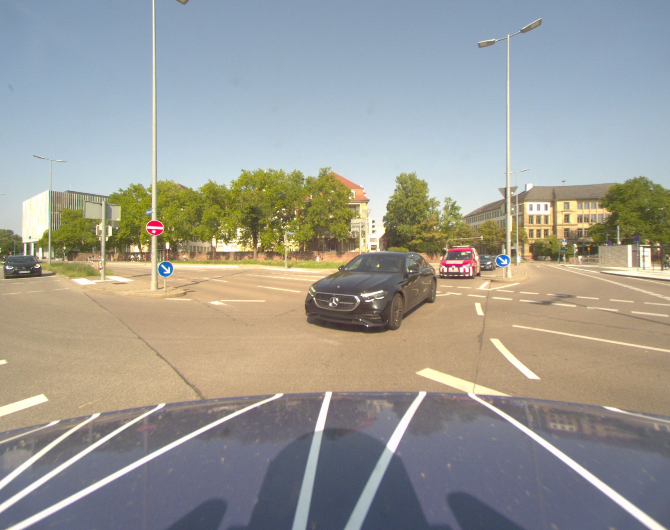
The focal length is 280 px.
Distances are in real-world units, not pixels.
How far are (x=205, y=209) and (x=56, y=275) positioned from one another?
130ft

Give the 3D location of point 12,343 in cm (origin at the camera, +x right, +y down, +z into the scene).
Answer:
(-626, 150, 530)

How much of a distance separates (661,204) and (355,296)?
93531mm

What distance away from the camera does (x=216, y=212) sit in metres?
54.4

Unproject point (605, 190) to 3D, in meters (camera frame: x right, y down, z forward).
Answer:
(70.17, -19.40, 73.13)

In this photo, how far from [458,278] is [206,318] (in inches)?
578

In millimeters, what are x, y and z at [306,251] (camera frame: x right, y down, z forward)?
(-6014, -2786, 56504)

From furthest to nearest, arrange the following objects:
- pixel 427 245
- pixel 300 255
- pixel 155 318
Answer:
pixel 427 245 → pixel 300 255 → pixel 155 318

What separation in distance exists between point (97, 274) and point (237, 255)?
40.1m

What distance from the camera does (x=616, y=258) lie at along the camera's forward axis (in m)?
36.8

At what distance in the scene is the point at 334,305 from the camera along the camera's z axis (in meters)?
5.03

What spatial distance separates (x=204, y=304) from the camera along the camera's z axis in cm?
904

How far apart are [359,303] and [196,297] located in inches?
291

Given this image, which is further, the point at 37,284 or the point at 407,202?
the point at 407,202

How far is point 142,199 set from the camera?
58.0 meters

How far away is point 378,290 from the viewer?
17.9ft

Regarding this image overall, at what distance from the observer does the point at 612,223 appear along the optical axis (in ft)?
238

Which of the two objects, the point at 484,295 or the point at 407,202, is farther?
the point at 407,202

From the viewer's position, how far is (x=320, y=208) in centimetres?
4883

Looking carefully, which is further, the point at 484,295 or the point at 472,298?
the point at 484,295

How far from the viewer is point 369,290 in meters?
5.58

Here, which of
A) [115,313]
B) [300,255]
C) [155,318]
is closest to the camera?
[155,318]

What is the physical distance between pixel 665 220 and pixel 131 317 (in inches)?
3871
